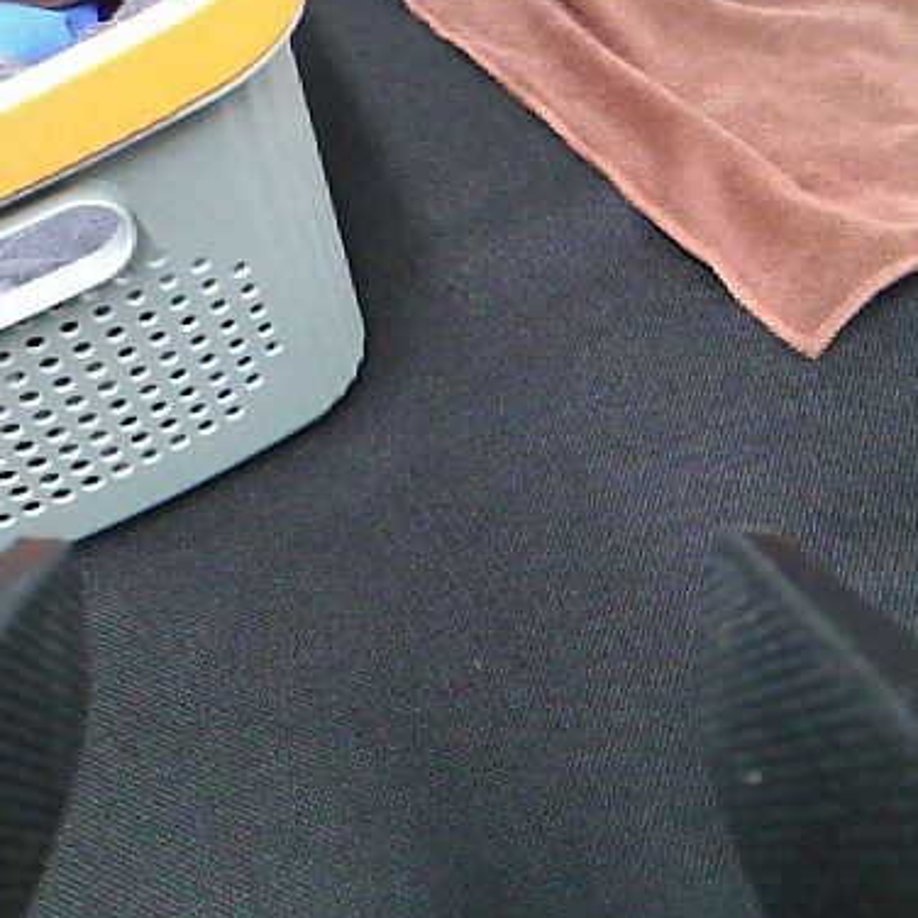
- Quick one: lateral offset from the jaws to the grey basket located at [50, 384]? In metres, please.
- left: 0.097 metres
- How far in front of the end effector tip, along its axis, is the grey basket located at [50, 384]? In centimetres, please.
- approx. 22.9 centimetres
